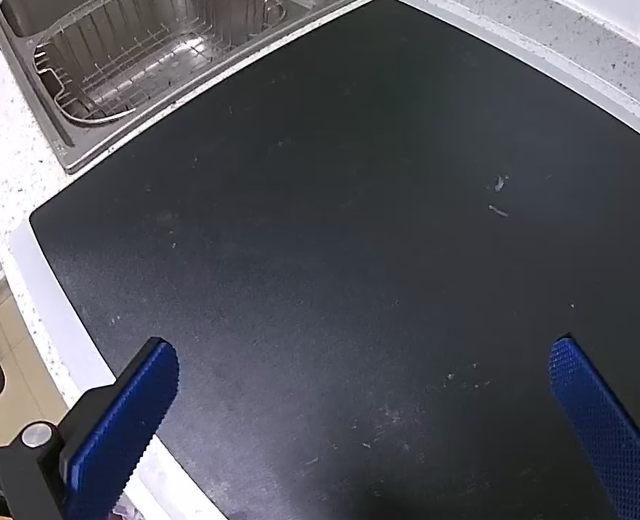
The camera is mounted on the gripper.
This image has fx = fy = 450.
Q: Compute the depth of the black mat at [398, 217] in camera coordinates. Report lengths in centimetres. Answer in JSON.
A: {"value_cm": 30.3}
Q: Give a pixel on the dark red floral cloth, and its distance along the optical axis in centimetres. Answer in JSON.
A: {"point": null, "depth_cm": null}
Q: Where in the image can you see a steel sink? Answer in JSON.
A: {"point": [158, 36]}
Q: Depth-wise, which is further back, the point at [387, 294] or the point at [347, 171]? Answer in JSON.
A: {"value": "point at [347, 171]"}
